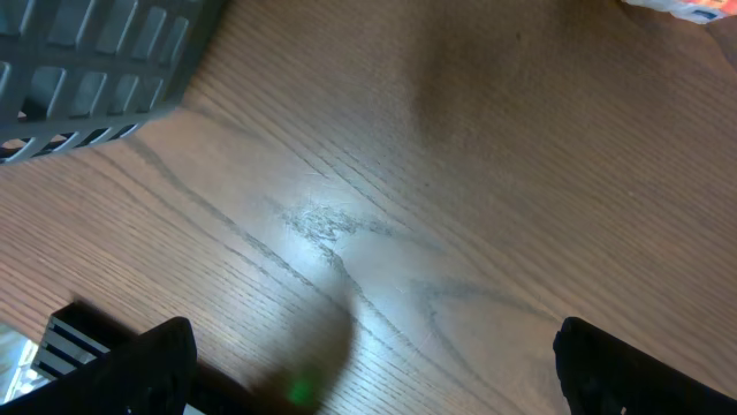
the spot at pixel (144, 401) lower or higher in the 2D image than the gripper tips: Lower.
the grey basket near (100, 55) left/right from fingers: 115 mm left.
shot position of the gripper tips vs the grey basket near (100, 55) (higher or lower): Lower.
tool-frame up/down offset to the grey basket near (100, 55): 61 mm up.
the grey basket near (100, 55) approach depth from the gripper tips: 99 mm.
